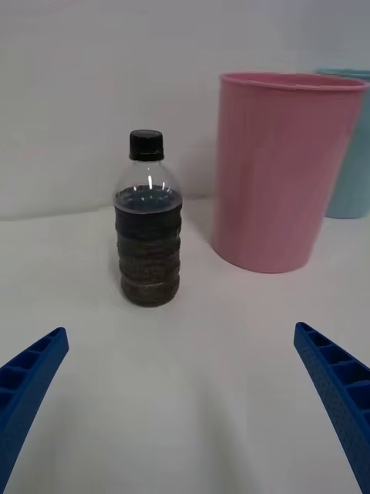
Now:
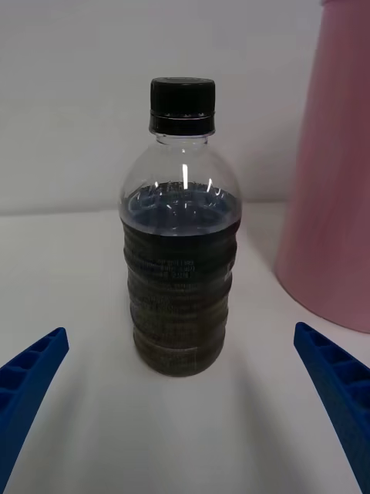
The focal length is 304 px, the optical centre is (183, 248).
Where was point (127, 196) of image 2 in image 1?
[118, 193]
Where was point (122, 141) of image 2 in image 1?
[92, 157]
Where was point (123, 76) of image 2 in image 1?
[92, 110]
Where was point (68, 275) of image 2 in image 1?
[64, 257]
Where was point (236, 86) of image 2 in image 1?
[174, 115]
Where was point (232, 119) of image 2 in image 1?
[174, 138]
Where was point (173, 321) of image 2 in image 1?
[148, 265]
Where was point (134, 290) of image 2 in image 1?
[123, 250]
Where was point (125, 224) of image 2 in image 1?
[117, 208]
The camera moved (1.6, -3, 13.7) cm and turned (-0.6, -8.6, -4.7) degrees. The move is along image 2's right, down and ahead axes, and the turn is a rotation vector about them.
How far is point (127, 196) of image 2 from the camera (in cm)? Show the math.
In image 1: (118, 193)
Lens distortion: small
Without the rotation = (118, 193) rotated by (0.6, 8.6, 4.7) degrees = (169, 188)
Shift in x = 169 - 127 = 42 px
Pixels from centre = 169 - 183 = -14 px
Depth = (focal length * move right - pixels from centre * move ahead) / shift = (304 * 1.6 - (-14) * 13.7) / 42 = (486.4 - (-191.8)) / 42 = 678.2 / 42 = 16.1 cm
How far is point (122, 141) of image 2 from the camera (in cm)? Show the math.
In image 1: (92, 157)
Lens distortion: small
Without the rotation = (92, 157) rotated by (0.6, 8.6, 4.7) degrees = (147, 151)
Shift in x = 147 - 122 = 25 px
Pixels from centre = 147 - 183 = -36 px
Depth = (focal length * move right - pixels from centre * move ahead) / shift = (304 * 1.6 - (-36) * 13.7) / 25 = (486.4 - (-493.2)) / 25 = 979.6 / 25 = 39.2 cm
